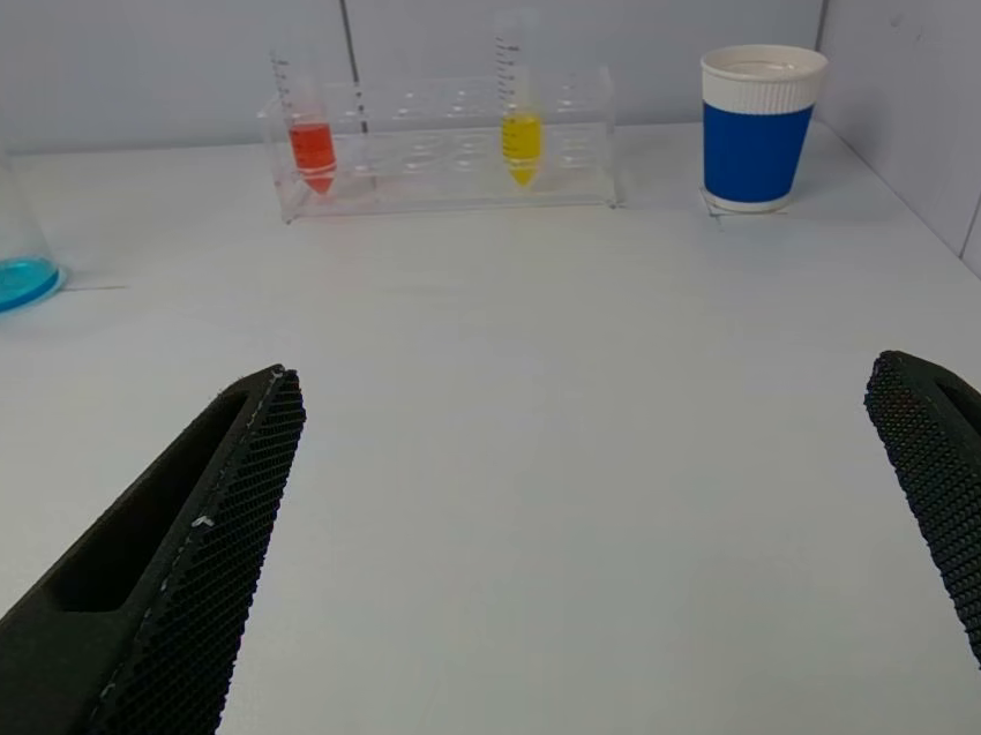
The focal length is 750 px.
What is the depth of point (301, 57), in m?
0.64
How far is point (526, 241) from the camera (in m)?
0.49
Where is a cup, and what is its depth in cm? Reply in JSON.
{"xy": [759, 79], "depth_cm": 44.1}
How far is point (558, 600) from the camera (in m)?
0.26
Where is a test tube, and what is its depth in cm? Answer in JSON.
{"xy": [518, 73], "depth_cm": 48.7}
